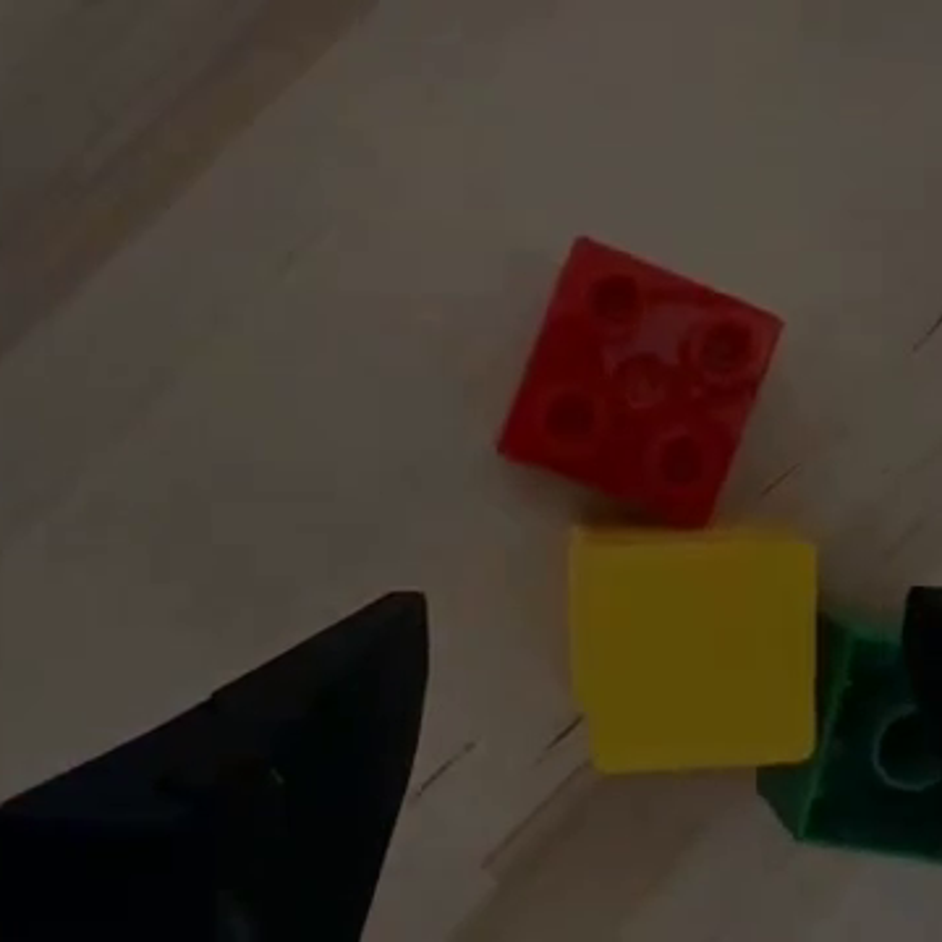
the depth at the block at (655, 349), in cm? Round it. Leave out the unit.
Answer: 11
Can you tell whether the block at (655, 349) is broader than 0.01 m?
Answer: Yep
